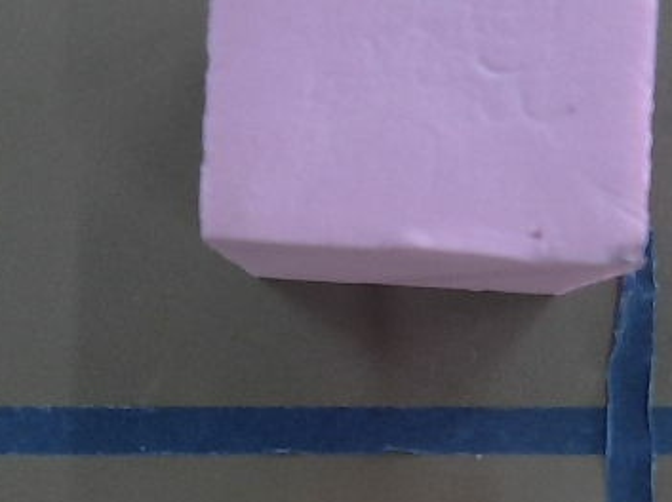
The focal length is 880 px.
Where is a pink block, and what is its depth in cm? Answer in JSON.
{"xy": [431, 101], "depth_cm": 12.1}
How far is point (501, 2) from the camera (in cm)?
12.1
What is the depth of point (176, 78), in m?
0.179
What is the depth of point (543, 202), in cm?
12.1
